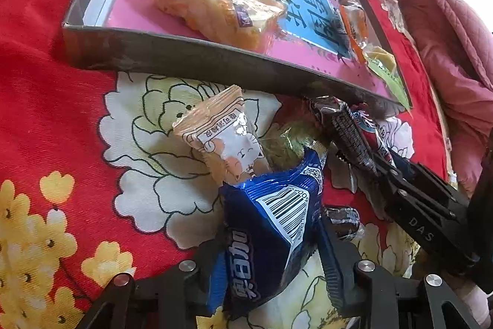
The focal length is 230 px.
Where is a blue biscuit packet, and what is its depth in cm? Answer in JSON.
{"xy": [271, 212], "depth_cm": 8.2}
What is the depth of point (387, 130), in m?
0.238
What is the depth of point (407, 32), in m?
0.526
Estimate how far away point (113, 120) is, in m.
0.080
